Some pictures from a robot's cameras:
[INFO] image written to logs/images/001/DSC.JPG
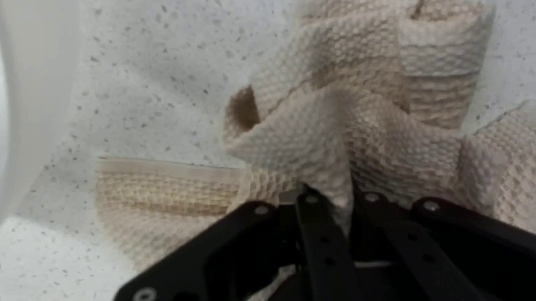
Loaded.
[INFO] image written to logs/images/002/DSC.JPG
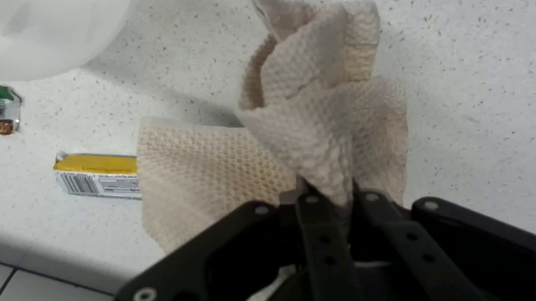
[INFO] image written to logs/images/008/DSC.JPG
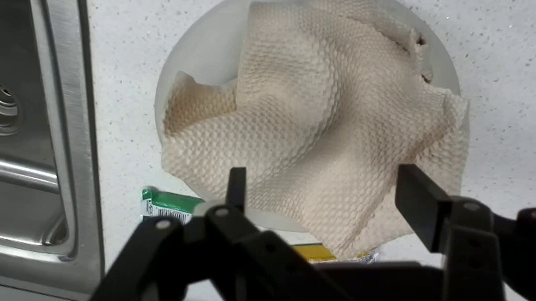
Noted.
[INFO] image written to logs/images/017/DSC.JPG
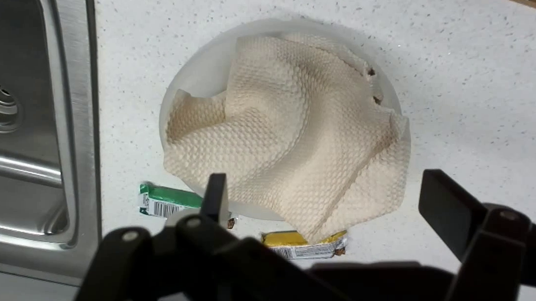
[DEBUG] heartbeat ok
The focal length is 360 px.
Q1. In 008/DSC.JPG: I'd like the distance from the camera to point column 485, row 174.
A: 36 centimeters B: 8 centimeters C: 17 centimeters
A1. A

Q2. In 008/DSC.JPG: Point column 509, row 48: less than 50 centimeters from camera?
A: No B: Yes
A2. B

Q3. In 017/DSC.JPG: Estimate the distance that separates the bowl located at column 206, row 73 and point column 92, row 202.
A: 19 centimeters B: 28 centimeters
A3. B

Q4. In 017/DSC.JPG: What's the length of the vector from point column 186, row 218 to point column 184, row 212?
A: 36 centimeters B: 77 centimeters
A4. A

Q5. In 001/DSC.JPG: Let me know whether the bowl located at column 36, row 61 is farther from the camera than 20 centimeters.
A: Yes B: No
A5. B

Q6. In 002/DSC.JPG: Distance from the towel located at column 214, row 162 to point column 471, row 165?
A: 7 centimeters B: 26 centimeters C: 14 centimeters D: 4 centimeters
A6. B

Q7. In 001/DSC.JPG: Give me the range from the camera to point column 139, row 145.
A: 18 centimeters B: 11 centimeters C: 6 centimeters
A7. A

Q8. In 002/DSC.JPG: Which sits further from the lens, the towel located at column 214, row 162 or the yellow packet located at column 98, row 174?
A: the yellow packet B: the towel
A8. A

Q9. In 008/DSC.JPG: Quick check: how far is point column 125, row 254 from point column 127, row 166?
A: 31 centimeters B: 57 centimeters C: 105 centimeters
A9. A

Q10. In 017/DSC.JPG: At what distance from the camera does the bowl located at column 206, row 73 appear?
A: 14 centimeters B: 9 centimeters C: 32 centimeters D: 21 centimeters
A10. C

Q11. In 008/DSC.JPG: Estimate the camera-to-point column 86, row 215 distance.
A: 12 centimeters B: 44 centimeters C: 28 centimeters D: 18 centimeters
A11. B

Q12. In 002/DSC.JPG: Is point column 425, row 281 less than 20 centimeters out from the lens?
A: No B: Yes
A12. B

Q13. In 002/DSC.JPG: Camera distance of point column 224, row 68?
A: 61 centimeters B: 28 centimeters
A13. B

